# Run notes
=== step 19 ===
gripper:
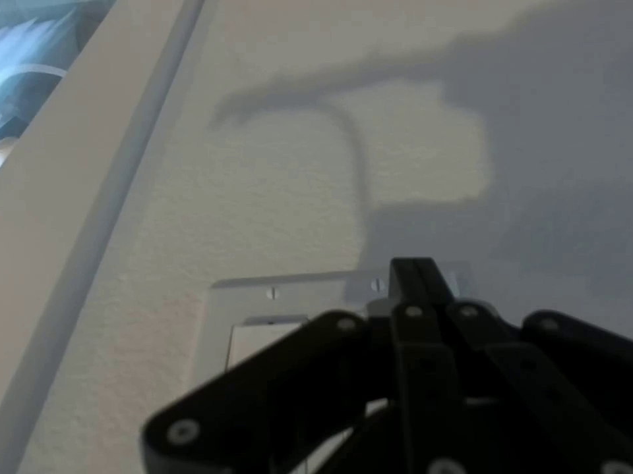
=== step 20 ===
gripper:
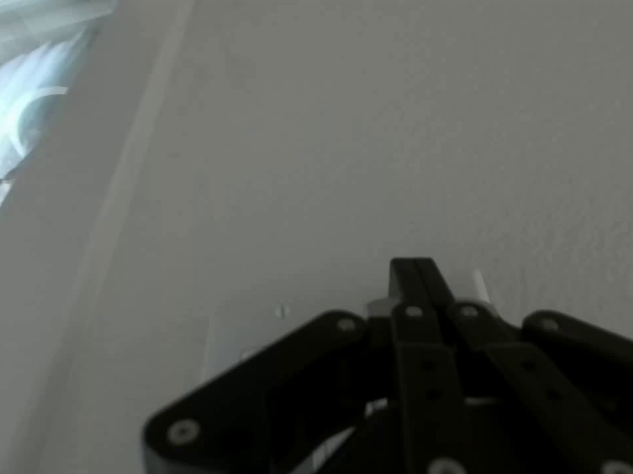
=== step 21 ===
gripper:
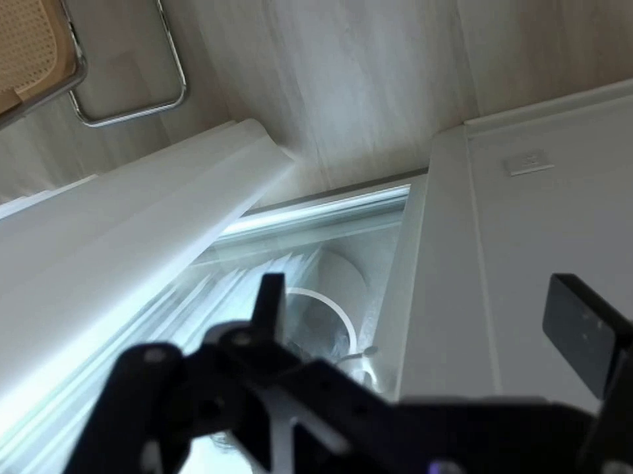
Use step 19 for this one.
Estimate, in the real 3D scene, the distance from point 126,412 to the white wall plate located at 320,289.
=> about 9.2 centimetres
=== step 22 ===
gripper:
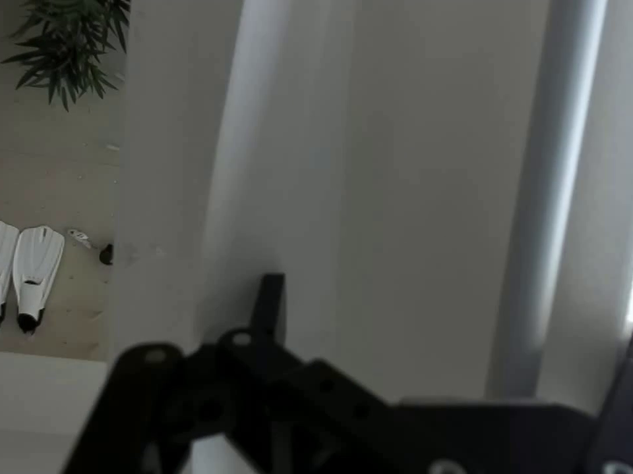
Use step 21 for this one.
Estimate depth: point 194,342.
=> about 128.6 centimetres
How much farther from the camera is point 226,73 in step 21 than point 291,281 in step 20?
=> 120.9 centimetres
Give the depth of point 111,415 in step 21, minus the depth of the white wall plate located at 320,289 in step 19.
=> -12.5 centimetres
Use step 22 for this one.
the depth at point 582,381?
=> about 12.8 centimetres
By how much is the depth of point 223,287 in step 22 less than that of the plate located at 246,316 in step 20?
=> 5.3 centimetres
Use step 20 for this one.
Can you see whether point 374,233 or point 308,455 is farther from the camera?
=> point 374,233
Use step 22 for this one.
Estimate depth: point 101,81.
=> about 188.2 centimetres
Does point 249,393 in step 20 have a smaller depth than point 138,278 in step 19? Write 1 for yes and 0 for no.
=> 1
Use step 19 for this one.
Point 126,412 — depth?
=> about 19.1 centimetres
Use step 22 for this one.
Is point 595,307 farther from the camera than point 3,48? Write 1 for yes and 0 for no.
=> 0
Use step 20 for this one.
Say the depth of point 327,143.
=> about 27.4 centimetres
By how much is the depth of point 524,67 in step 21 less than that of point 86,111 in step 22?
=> 74.2 centimetres
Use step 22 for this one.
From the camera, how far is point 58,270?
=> about 209.6 centimetres
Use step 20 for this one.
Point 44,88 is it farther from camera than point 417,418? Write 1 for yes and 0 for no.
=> 1
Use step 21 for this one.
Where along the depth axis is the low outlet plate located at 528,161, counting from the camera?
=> about 87.2 centimetres
